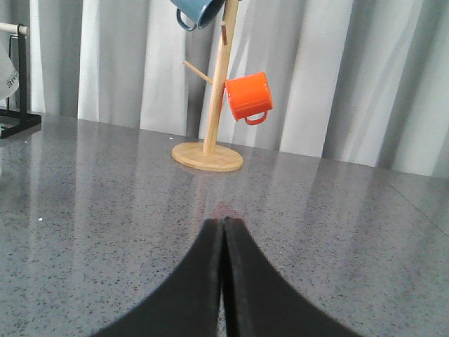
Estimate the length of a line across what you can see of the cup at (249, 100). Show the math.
Actual span ≈ 6.9 cm
Edge pixels: (230, 105), (271, 95)
Apparent span = √((271 − 230)² + (105 − 95)²) = 42 px
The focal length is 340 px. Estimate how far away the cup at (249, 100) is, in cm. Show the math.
Depth = focal length × actual span ÷ apparent span = 340 × 6.9 ÷ 42 = 55.9 cm
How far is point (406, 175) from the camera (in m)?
0.75
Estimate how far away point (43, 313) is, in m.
0.25
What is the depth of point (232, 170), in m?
0.60
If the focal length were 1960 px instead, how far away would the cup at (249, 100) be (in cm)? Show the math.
Depth = focal length × actual span ÷ apparent span = 1960 × 6.9 ÷ 42 = 322.0 cm
